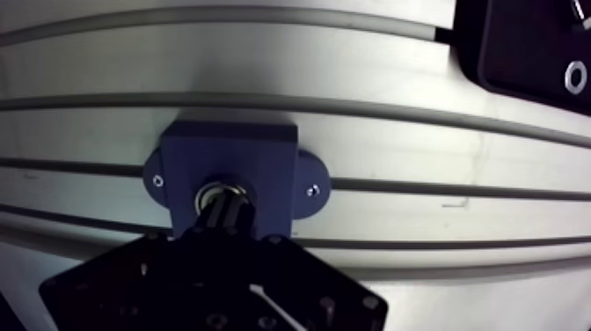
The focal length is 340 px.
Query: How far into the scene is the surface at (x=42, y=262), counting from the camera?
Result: About 24.1 cm.
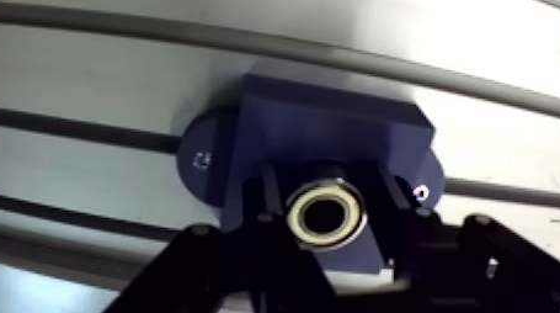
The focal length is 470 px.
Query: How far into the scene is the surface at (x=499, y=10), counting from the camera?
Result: About 17.7 cm.
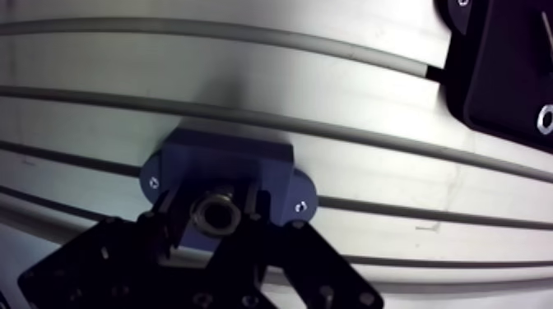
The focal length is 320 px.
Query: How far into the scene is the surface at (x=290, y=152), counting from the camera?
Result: About 18.3 cm.
